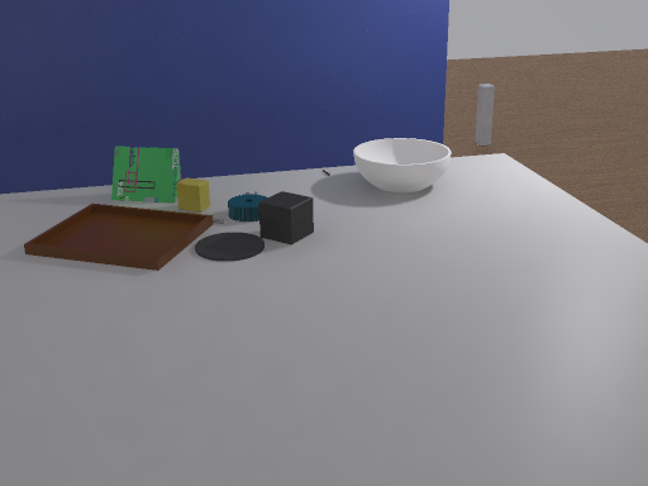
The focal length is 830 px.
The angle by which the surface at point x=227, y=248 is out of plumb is 90°.
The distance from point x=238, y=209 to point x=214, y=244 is 0.099 meters.
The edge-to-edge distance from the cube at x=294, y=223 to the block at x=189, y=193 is 0.130 meters.
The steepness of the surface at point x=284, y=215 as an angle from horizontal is 90°.
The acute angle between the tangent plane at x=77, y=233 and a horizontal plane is 0°.
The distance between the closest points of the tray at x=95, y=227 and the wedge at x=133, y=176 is 0.055 meters.
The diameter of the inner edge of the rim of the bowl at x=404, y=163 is 0.142 meters.
